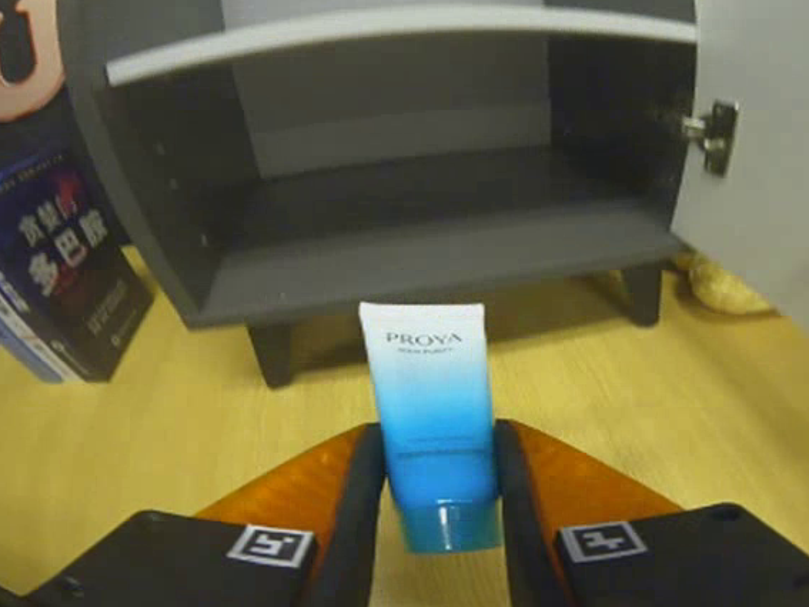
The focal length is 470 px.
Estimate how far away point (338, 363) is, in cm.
49.2
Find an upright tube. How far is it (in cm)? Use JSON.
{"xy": [431, 417], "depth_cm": 14.2}
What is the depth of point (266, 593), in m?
0.059
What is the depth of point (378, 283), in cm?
38.1
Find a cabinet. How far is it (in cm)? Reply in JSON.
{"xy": [398, 217], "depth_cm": 50.0}
